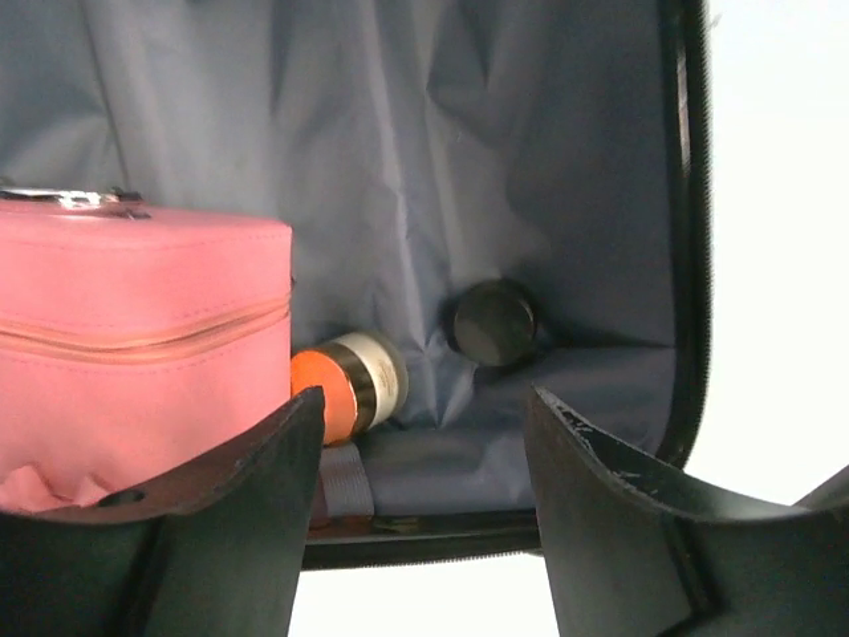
Between the orange-capped bottle seen at (349, 385) and the pink pouch seen at (134, 345), the one more in the foreground is the pink pouch.
The round black cap seen at (491, 323) has a width of 46 millimeters.
Straight-line distance, the orange-capped bottle seen at (349, 385) to the round black cap seen at (491, 323): 84 millimeters.
